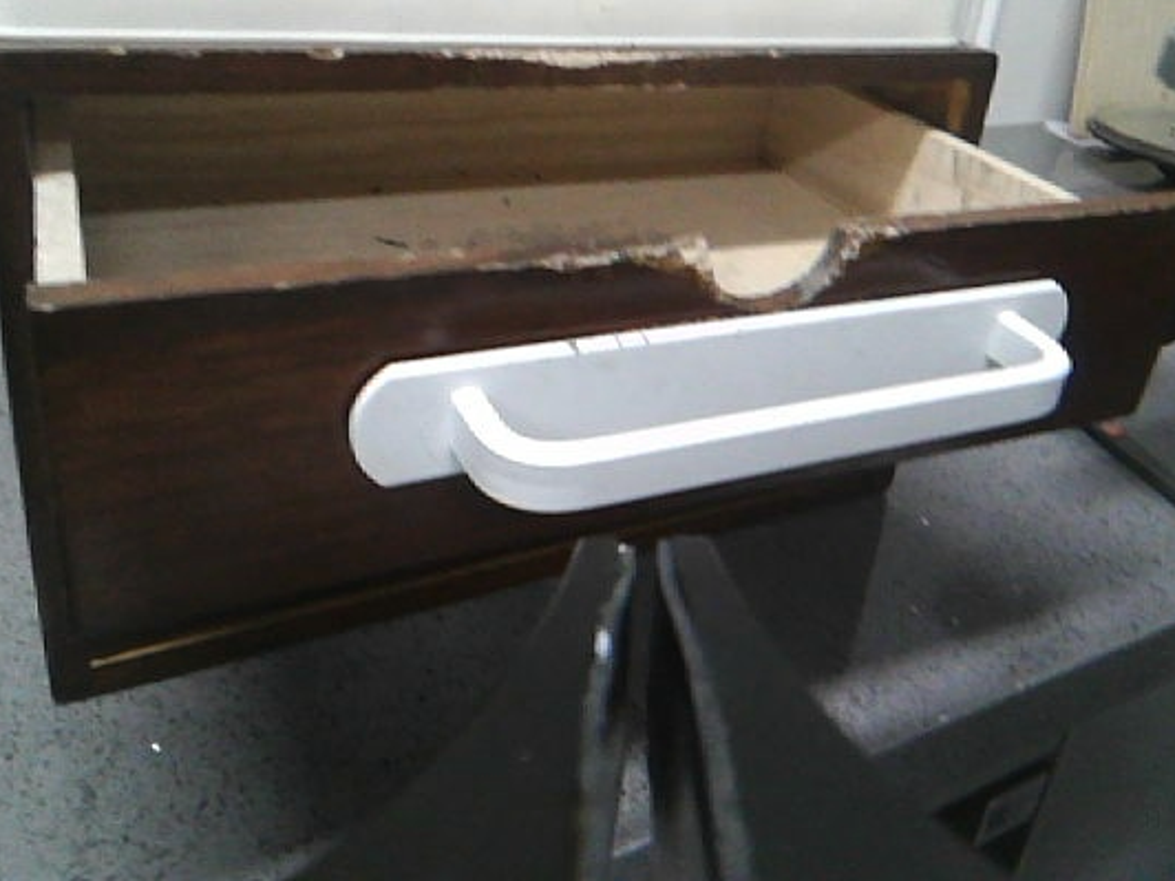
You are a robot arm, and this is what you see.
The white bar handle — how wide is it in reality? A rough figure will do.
About 38mm, judging by the image.
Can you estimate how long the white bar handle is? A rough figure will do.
181mm, roughly.
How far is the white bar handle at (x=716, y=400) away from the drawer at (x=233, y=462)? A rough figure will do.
It comes to 108mm.
